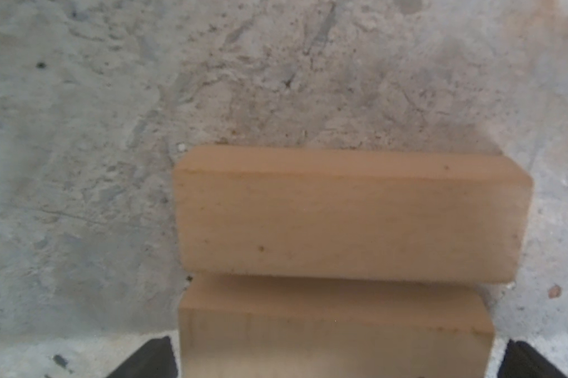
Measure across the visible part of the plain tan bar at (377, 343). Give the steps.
Physical size: about 7.4 cm
Edges: (179, 335), (491, 349)
Apparent size = sqrt((491 - 179)^2 + (349 - 335)^2) = 312 px
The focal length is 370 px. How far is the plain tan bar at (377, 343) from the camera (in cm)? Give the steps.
Distance from the camera = focal length * physical size / apparent size = 370 * 7.4 / 312 = 8.8 cm
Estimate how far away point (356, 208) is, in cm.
7.9
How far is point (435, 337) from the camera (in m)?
0.088
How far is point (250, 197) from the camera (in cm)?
7.8
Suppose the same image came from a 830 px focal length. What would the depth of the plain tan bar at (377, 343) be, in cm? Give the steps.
Distance from the camera = focal length * physical size / apparent size = 830 * 7.4 / 312 = 19.7 cm
